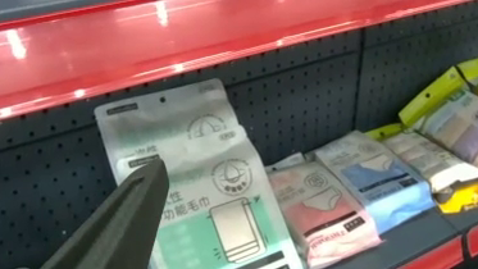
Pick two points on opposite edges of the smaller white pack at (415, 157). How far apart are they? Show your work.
Physical span ≈ 15.1 cm
Edge pixels: (384, 139), (459, 182)
Span in the image = sqrt((459 - 384)^2 + (182 - 139)^2) = 86 px
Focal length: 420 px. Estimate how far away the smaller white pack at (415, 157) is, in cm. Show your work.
Distance = focal length * physical span / span in the image = 420 * 15.1 / 86 = 73.7 cm
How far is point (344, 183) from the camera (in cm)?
65.6
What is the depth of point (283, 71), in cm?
66.3
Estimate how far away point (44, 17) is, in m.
0.20
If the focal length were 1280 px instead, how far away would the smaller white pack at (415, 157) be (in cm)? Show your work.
Distance = focal length * physical span / span in the image = 1280 * 15.1 / 86 = 224.7 cm
